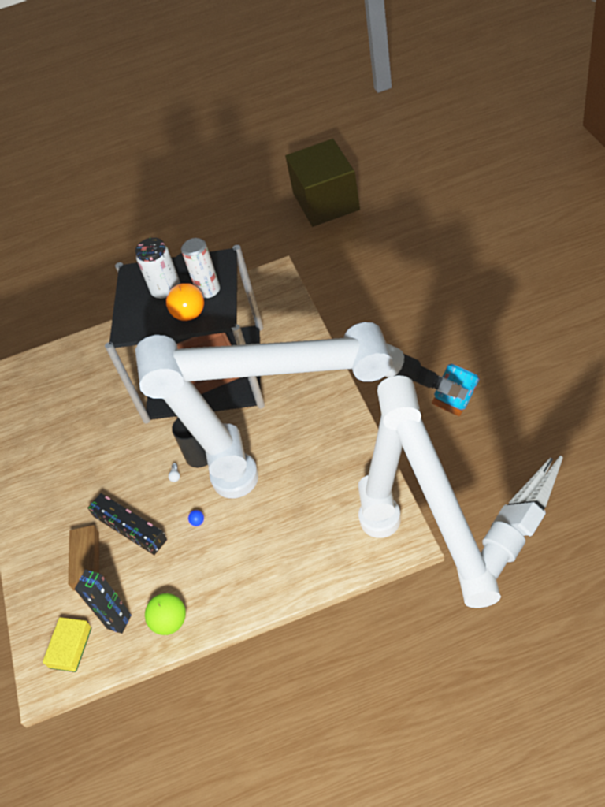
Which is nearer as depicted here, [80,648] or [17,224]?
[80,648]

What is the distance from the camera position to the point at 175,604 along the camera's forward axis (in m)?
1.731

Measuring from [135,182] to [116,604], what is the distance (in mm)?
2694

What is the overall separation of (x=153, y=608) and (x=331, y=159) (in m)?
2.326

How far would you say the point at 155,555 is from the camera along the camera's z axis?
188.2cm

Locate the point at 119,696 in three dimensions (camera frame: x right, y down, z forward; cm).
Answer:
(-52.6, 84.1, 253.5)

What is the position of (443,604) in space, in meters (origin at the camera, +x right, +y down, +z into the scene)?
(0.406, 0.581, 2.547)

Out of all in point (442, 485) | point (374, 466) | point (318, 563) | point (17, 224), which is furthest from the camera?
point (17, 224)

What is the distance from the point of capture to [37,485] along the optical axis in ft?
6.716

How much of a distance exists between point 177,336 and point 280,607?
1.986 ft

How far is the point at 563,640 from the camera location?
2429mm

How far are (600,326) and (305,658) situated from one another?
5.043 ft

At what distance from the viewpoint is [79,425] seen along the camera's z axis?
2137 mm

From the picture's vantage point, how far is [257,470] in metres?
1.955

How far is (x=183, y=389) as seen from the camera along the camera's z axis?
1673mm

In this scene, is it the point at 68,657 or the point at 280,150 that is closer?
the point at 68,657

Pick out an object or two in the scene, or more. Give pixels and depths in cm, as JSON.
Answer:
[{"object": "box", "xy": [128, 524], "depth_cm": 189.3}]

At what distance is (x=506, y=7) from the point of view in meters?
4.393
